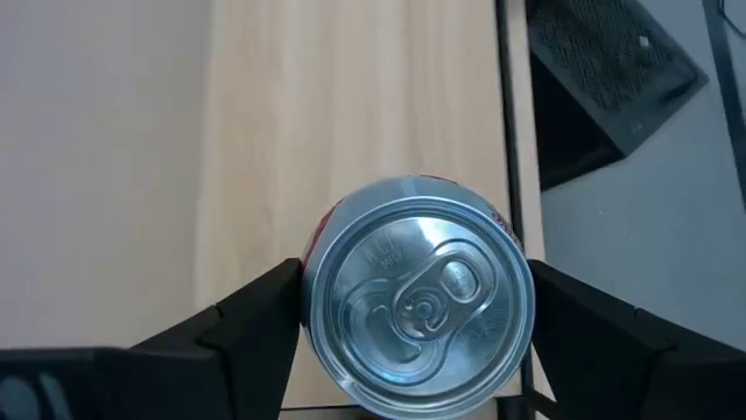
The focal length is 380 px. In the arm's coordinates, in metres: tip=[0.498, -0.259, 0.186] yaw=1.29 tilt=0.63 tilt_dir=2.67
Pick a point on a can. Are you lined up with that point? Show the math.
Can: pixel (417, 284)
Going straight down, the gripper lands at: (414, 275)
Error right in the image ≈ -0.002 m
Error up in the image ≈ -0.004 m
Image right, in the arm's axes = (cos(yaw), sin(yaw)) = (cos(1.29), sin(1.29)) = (0.277, 0.961)
Image up, in the arm's axes = (-sin(yaw), cos(yaw)) = (-0.961, 0.277)
Move = error right × image right + error up × image up = -0.002 × (0.277, 0.961) + (-0.004) × (-0.961, 0.277) = (0.003, -0.003) m
New position = tip + move = (0.498, -0.259) + (0.003, -0.003) = (0.501, -0.262) m
Distance to move = √(0.003² + (-0.003)²) = 0.004 m
Lined up (within 0.02 m)? 0.004 < 0.02, so yes
